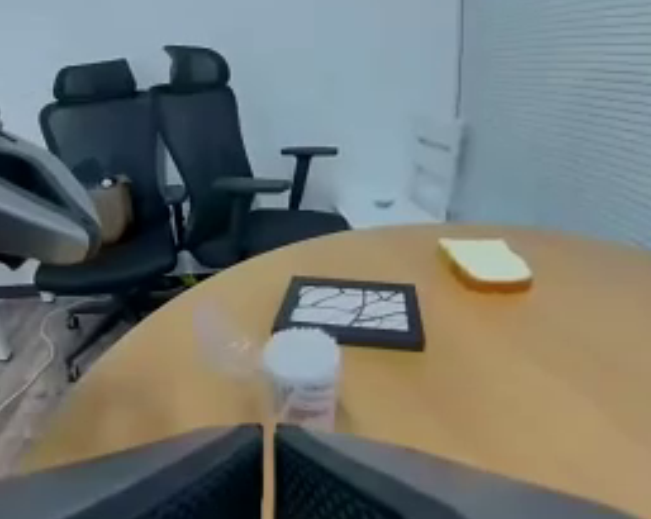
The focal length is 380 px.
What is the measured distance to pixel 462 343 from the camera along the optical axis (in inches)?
15.53

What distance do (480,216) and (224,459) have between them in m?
1.519

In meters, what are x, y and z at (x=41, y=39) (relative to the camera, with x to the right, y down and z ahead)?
(-1.244, -0.990, 1.279)

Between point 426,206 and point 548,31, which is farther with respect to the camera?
point 426,206

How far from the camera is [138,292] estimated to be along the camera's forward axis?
1580 millimetres

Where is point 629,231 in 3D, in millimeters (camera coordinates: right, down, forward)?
(724, -59, 801)

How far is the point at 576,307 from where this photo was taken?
460 mm

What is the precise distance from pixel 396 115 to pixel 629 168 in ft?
3.576

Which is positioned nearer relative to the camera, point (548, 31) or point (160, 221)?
point (548, 31)

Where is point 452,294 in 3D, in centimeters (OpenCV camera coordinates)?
(16.2, 4.5, 48.4)

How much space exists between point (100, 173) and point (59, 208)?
4.806 ft

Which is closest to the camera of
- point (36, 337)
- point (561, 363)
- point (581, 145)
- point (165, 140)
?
point (561, 363)

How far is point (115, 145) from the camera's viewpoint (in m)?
1.417

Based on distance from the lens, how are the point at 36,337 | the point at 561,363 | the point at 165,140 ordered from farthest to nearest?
1. the point at 36,337
2. the point at 165,140
3. the point at 561,363

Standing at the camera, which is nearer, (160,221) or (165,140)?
(165,140)

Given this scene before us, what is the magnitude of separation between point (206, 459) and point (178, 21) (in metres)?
1.773

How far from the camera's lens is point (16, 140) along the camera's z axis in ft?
0.683

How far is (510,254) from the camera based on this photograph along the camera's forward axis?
550 millimetres

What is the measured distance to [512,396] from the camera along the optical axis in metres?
0.324

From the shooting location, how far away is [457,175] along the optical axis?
5.194 feet

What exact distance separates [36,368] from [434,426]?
1.641m

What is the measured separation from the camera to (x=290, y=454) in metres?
0.097

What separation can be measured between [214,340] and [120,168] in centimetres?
137.7
